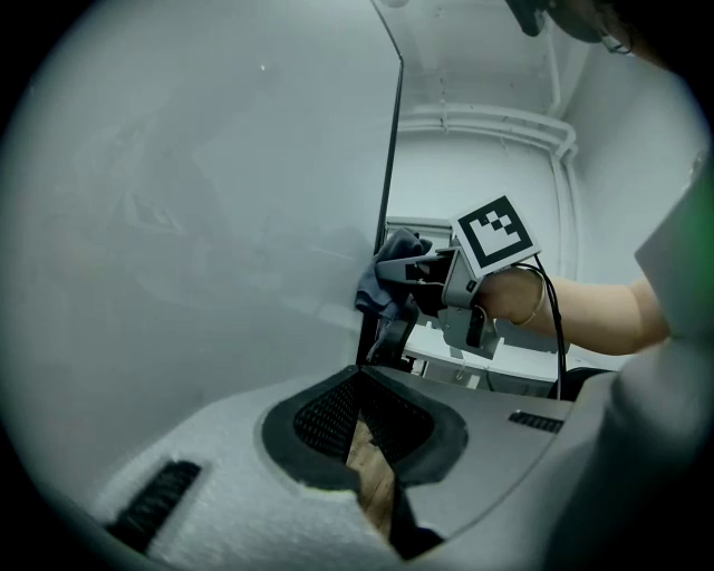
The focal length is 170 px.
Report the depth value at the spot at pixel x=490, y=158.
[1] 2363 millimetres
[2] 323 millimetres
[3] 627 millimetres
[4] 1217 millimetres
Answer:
4
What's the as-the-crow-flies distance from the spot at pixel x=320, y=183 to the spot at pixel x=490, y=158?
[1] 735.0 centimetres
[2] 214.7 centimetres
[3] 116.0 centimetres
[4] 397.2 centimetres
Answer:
2
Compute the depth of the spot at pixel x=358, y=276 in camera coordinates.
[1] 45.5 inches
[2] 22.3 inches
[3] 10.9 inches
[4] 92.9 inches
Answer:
3
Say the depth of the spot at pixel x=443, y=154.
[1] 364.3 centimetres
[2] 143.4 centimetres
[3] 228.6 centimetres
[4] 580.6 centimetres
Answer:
2
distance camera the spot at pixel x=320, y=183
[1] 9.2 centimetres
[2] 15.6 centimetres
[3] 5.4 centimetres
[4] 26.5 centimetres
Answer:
2
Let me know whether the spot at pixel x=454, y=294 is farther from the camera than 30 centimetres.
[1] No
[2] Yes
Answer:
1
